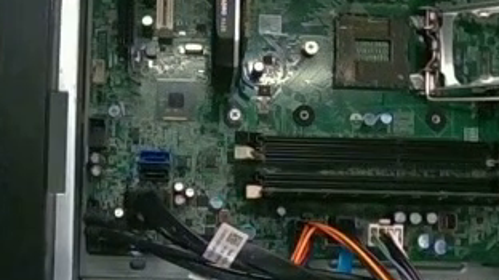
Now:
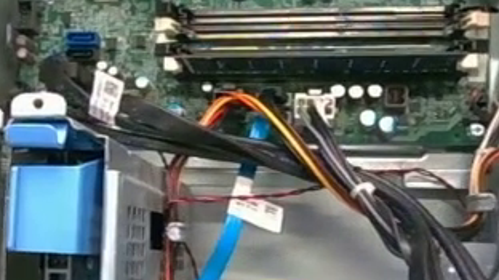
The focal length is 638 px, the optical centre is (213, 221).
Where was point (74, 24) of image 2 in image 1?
[142, 141]
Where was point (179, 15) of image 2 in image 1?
[256, 143]
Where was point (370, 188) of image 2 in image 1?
out of view
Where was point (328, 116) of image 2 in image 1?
[401, 245]
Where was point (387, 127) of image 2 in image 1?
[441, 249]
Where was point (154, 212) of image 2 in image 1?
out of view
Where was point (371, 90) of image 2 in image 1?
[429, 217]
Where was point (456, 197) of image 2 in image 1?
out of view
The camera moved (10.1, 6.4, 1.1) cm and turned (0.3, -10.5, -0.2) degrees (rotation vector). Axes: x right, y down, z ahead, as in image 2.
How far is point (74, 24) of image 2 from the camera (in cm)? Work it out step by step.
Match in image 1: (142, 141)
Lens distortion: small
With the camera's turn undone = (142, 141) rotated by (-0.3, 10.5, 0.2) degrees = (260, 145)
Parallax in x = 260 - 74 = 186 px
Pixels from centre = 260 - 213 = 47 px
Depth = (focal length * move right - pixels from centre * move ahead) / parallax = (638 * 10.1 - 47 * 1.1) / 186 = (6443.8 - 51.7) / 186 = 6392.1 / 186 = 34.4 cm
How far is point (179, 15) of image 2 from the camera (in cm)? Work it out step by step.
Match in image 1: (256, 143)
Lens distortion: small
With the camera's turn undone = (256, 143) rotated by (-0.3, 10.5, 0.2) degrees = (376, 144)
Parallax in x = 376 - 179 = 197 px
Pixels from centre = 376 - 213 = 163 px
Depth = (focal length * move right - pixels from centre * move ahead) / parallax = (638 * 10.1 - 163 * 1.1) / 197 = (6443.8 - 179.3) / 197 = 6264.5 / 197 = 31.8 cm
